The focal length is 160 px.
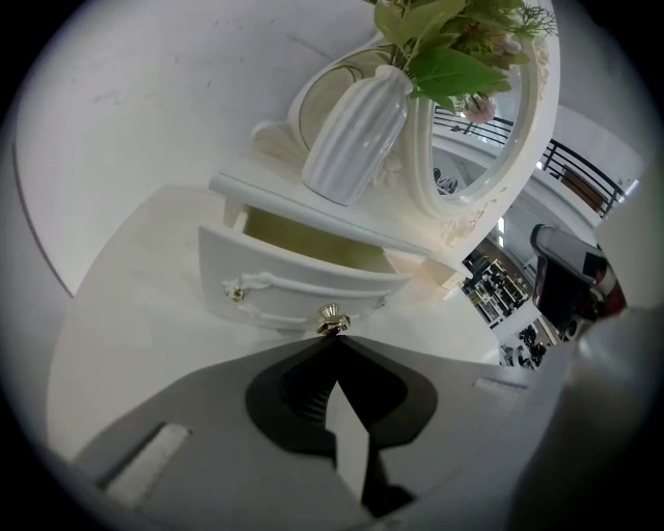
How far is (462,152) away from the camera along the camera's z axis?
96.43 inches

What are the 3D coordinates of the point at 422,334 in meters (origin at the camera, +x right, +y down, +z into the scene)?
(0.151, 0.123, 0.230)

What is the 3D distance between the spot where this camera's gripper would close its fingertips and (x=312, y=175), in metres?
0.130

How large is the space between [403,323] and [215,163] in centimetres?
37.6

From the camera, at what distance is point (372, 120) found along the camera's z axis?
0.090m

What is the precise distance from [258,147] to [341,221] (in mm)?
152

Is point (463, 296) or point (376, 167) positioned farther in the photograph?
point (463, 296)

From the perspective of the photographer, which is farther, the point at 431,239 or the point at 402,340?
the point at 431,239

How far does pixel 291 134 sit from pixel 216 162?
0.120 meters

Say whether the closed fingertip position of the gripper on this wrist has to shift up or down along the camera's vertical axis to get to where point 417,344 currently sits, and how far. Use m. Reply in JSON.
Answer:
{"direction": "down", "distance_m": 0.074}

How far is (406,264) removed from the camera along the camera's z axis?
41.5cm

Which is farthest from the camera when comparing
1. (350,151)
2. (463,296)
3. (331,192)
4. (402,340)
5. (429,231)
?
(463,296)

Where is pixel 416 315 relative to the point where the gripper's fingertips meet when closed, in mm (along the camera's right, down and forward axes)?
(145, 45, 150)

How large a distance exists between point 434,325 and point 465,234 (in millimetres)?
413

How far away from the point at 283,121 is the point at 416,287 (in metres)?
0.400

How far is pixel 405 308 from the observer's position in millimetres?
258

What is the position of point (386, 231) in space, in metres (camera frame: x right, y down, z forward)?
(0.055, -0.032, 0.156)

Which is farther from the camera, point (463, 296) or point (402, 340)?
point (463, 296)

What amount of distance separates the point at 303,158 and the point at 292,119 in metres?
0.050

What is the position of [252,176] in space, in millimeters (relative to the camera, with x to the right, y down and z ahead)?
(-54, -57, 89)

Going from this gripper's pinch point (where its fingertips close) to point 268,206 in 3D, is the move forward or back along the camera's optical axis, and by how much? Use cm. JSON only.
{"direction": "back", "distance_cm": 2.3}

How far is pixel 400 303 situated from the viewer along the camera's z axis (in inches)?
10.39

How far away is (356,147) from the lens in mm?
104

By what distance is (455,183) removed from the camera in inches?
109.20

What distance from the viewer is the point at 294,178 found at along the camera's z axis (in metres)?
0.130

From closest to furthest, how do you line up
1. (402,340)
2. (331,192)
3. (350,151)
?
(350,151)
(331,192)
(402,340)

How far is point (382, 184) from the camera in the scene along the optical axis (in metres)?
0.242
